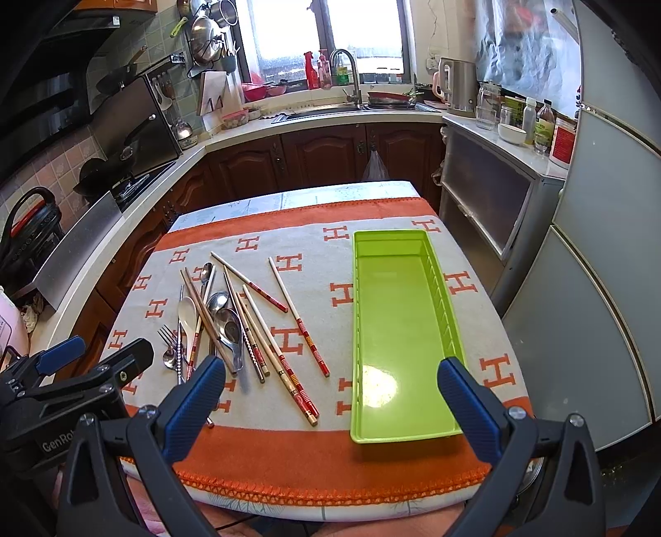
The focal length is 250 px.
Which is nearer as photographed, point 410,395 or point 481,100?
point 410,395

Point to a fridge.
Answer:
(599, 289)

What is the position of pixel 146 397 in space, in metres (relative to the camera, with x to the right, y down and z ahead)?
(-0.264, 0.162, 0.262)

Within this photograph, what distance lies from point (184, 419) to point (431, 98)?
5.093 ft

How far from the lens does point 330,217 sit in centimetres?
49.8

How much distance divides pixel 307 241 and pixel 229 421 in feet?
1.072

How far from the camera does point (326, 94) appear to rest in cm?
118.0

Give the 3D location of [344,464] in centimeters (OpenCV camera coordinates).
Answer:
(1.3, 17.9, 20.5)

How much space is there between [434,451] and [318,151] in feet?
3.563

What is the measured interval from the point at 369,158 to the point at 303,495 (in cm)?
114.2

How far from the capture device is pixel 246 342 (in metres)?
0.315

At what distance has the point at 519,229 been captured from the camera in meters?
0.567

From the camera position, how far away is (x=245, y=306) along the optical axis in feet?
1.180

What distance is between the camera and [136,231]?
533 millimetres

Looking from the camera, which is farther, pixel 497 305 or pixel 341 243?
pixel 497 305

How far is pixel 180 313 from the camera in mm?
348

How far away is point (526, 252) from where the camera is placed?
59.1 cm

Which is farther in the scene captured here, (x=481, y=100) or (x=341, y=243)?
(x=481, y=100)
